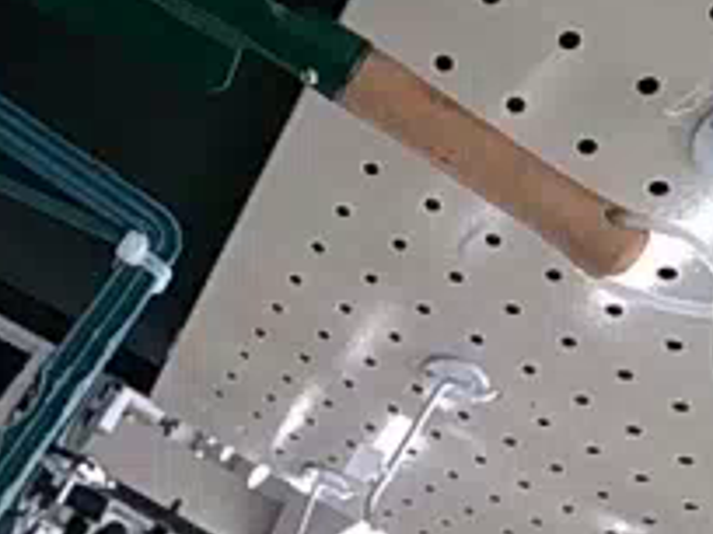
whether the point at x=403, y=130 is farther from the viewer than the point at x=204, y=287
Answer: no
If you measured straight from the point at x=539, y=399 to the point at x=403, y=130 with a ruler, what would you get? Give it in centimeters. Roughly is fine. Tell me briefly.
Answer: Around 23 cm, point to point.
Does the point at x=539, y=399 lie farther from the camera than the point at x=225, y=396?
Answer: no
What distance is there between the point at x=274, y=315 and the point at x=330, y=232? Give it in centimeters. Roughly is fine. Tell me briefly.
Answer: 8 cm
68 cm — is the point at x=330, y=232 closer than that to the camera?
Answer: yes
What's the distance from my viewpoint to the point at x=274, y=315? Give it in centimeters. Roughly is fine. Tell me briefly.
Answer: Somewhere near 41 cm.
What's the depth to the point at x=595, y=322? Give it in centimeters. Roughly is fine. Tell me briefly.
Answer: 34 cm from the camera.
